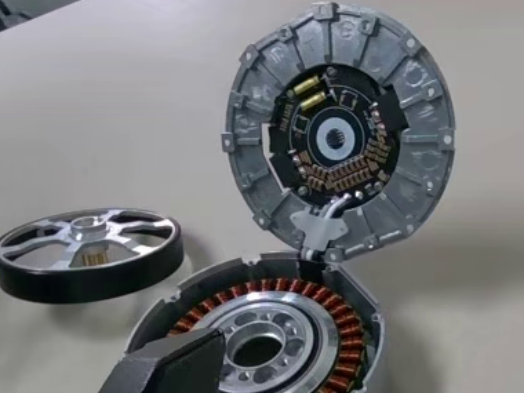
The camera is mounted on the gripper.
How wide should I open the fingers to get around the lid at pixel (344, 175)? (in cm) I'd put it at 9.1 cm.
